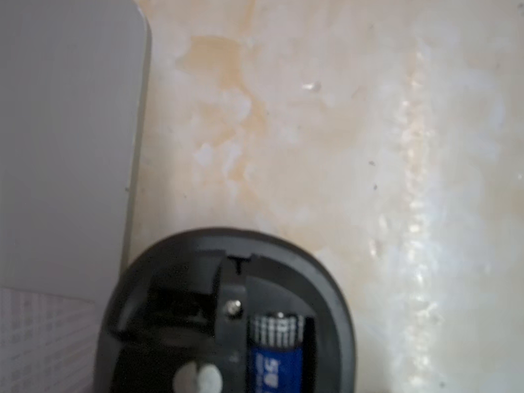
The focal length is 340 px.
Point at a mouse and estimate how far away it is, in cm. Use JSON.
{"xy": [221, 382], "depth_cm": 7.1}
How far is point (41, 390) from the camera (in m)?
0.104
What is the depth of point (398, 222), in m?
0.098
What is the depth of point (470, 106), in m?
0.096
